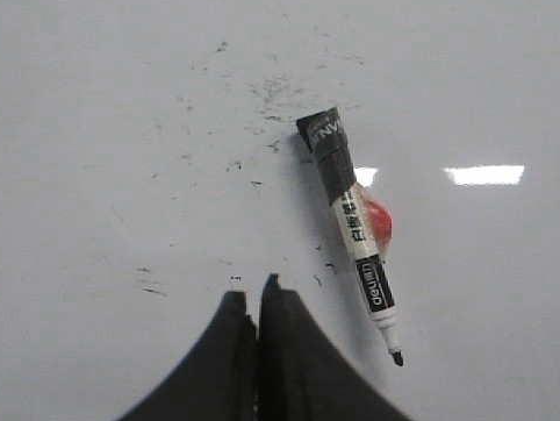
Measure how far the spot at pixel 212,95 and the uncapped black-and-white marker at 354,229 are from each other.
Around 11.1 centimeters
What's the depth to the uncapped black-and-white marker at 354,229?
Around 29.2 centimeters
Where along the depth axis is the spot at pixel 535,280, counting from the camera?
Around 31.7 centimeters
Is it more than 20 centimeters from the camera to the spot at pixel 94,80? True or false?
True
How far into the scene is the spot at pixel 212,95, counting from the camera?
Around 32.2 centimeters
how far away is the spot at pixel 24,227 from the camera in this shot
Around 32.1 centimeters
